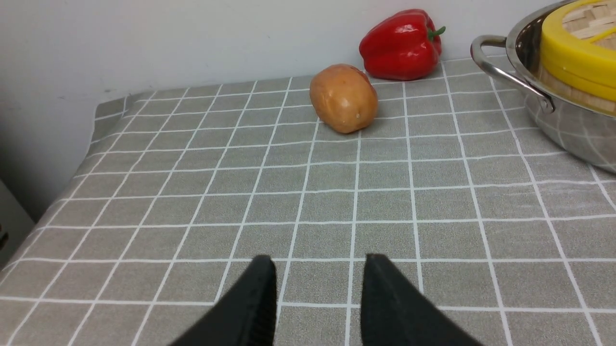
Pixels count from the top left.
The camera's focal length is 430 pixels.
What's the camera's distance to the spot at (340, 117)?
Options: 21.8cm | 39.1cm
39.1cm

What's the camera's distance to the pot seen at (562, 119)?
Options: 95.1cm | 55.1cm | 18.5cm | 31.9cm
31.9cm

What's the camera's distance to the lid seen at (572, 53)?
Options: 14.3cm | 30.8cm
30.8cm

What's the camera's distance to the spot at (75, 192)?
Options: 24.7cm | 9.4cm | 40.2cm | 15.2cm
40.2cm

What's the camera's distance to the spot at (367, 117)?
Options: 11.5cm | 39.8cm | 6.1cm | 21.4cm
39.8cm

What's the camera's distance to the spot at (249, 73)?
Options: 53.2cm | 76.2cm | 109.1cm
53.2cm

